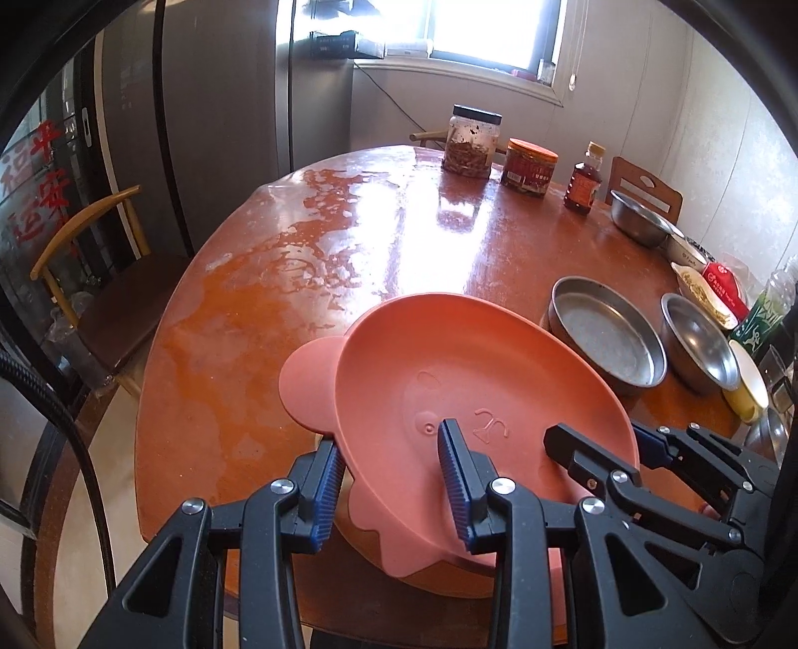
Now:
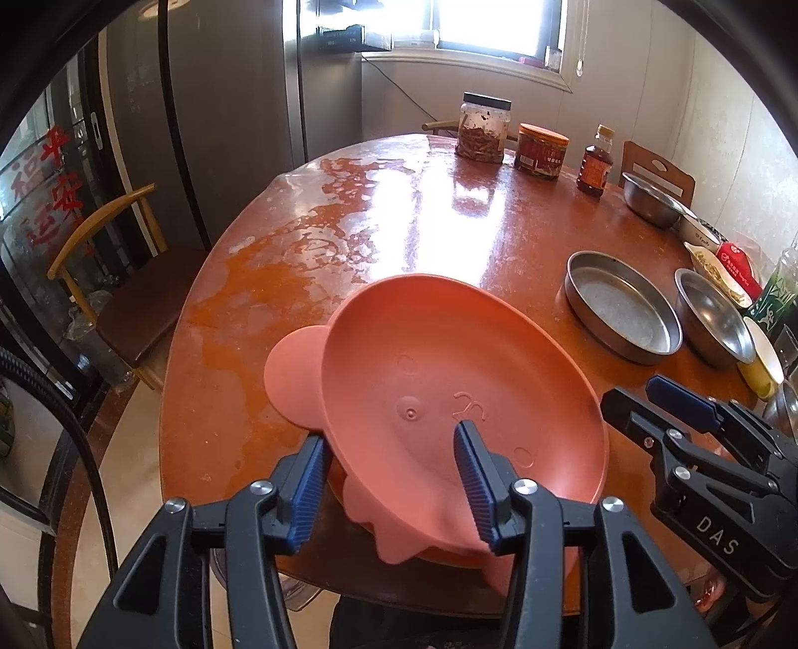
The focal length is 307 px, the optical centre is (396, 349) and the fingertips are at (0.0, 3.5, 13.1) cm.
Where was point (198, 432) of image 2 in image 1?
[171, 462]
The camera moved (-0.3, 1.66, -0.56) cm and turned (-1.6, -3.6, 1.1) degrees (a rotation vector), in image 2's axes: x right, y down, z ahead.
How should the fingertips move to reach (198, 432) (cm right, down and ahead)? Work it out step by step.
Match in image 1: (171, 462)
Lens distortion: too large to triangulate
Depth by eye ≈ 15.1 cm
Right of the camera ≈ -11.9 cm
Down from the camera ≈ 5.0 cm
From the fingertips = (right, down, depth) - fingertips = (-11.9, 5.0, 15.1) - (0.0, 3.5, 13.1) = (-11.9, 1.5, 2.0) cm
If I closed now, would that point be between the fingertips? no
